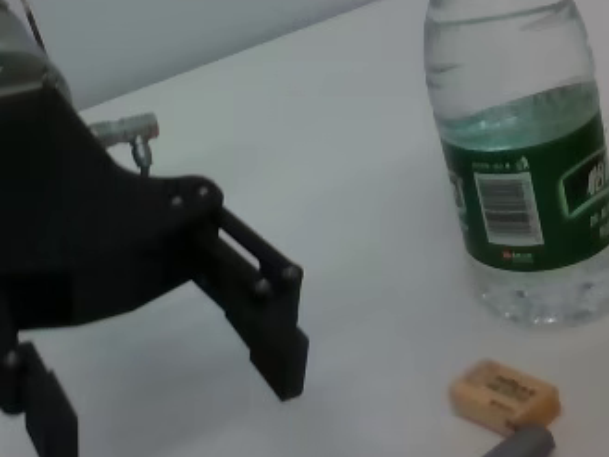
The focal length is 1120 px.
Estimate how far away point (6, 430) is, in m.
0.494
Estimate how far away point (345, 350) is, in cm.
47.3
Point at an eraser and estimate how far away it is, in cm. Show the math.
Position in the image: (500, 398)
Opposite edges: (457, 380), (553, 420)
Apparent size = sqrt((553 - 457)^2 + (420 - 380)^2) = 104 px
Real size: about 3.6 cm
Distance from the camera = focal length * real size / apparent size = 1120 * 3.6 / 104 = 38.8 cm
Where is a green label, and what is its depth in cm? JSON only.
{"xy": [537, 209], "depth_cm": 41.9}
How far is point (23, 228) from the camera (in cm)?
31.1
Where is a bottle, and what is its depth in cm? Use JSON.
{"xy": [508, 58], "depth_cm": 40.4}
